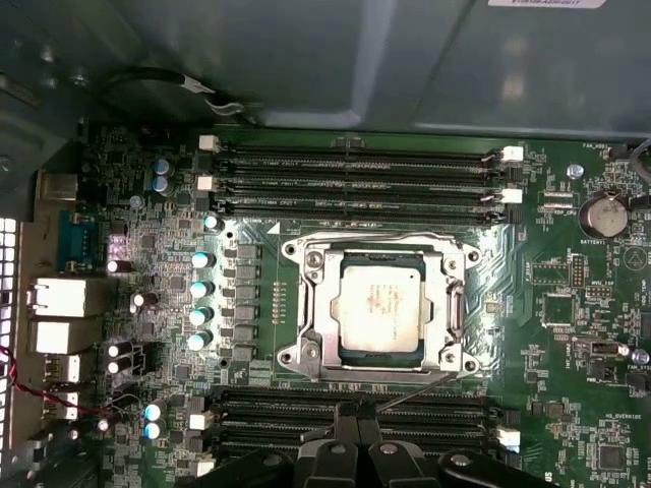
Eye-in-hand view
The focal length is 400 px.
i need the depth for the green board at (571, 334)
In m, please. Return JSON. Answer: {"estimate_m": 0.206}
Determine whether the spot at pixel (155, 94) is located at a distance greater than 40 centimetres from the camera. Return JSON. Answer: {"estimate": false}
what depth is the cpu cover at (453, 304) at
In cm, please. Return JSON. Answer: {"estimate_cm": 20.1}
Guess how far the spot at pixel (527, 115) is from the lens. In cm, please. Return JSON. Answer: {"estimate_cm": 18.4}
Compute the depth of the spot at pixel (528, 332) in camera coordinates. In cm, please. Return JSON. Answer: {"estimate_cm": 20.6}
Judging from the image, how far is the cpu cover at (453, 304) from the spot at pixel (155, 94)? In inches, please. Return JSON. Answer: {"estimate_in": 6.7}
